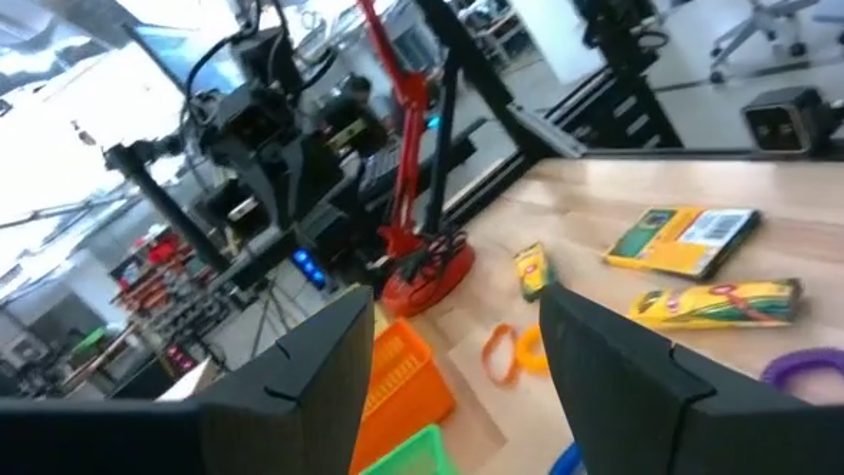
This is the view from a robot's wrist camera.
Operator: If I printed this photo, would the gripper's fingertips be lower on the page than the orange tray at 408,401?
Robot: No.
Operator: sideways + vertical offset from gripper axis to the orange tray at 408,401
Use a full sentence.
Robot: The alignment correction needed for the orange tray at 408,401 in the gripper frame is 18 millimeters to the left and 211 millimeters down.
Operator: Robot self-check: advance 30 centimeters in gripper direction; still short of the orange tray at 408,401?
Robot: No
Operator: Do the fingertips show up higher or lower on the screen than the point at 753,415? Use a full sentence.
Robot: The fingertips are higher in the image.
